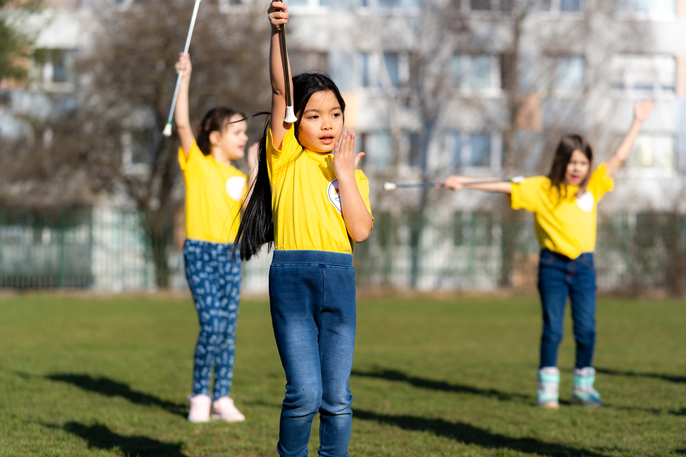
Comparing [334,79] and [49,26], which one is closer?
[49,26]

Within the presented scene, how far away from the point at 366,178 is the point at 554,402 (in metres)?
5.29

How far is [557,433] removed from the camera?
9.71 meters

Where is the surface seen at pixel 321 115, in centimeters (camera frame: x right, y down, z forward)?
(-9, -48, 656)

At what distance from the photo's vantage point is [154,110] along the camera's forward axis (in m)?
45.2

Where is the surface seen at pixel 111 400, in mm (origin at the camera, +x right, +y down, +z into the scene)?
(-1794, 1332, 11875)

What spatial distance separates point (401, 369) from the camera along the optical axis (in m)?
15.7

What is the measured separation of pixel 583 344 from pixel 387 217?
3049cm

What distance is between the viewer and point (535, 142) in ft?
174

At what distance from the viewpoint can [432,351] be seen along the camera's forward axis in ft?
61.7

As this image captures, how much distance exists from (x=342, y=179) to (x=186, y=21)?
37.7 m

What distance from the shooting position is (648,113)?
12.5m

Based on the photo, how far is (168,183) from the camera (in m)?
45.4

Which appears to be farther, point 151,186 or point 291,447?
point 151,186

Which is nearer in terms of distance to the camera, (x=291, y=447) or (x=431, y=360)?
(x=291, y=447)

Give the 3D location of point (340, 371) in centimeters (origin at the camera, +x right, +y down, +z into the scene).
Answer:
(-1, 59, 636)

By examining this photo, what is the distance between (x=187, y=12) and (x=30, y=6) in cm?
444

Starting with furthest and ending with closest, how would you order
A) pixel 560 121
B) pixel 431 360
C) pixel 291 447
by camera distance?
pixel 560 121 > pixel 431 360 > pixel 291 447

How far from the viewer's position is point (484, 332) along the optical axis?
23.7 meters

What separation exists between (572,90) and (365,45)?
8.06 metres

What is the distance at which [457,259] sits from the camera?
42187mm

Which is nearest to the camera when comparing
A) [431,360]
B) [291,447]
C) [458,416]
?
[291,447]

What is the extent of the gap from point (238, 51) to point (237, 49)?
0.26 feet
